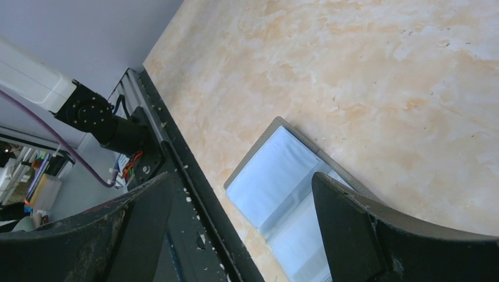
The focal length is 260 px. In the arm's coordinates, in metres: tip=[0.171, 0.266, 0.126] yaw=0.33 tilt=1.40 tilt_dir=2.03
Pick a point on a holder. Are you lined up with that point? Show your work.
Holder: at (276, 170)
Spot straight below the gripper: (322, 212)
Offset right in the picture ~ -0.032 m
Offset up in the picture ~ 0.042 m
Picture right, in the arm's axes = (cos(yaw), sin(yaw)) = (cos(0.33), sin(0.33)) = (0.946, 0.324)
Picture up, in the arm's axes = (-sin(yaw), cos(yaw)) = (-0.324, 0.946)
Move = offset right * picture right + offset up * picture up = -0.032 * (0.946, 0.324) + 0.042 * (-0.324, 0.946) = (-0.044, 0.029) m
New position = tip + move = (0.171, 0.266) + (-0.044, 0.029) = (0.127, 0.295) m
Distance to move = sqrt((-0.044)**2 + 0.029**2) = 0.053 m
Lined up (within 0.02 m)? 0.053 >= 0.02, so no
